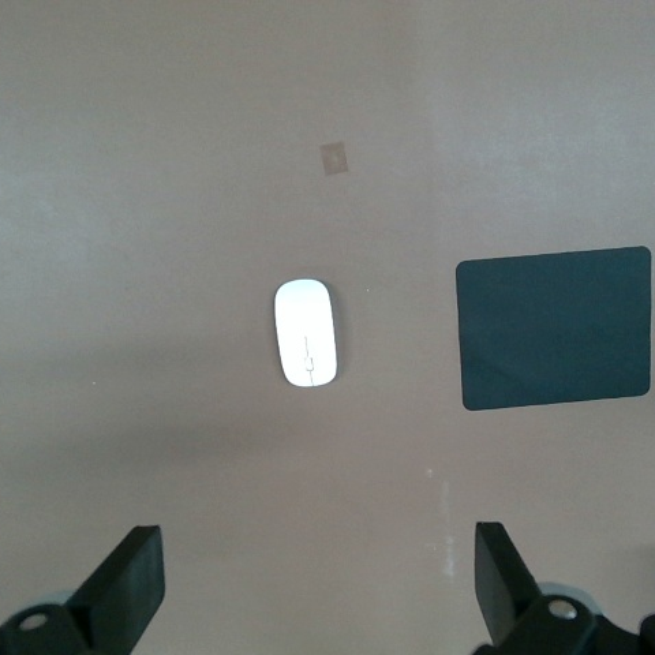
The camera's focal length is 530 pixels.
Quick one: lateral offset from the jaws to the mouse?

41 millimeters left to line up with the mouse.

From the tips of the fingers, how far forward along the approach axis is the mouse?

387 millimeters ahead.

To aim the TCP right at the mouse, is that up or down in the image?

It's up.

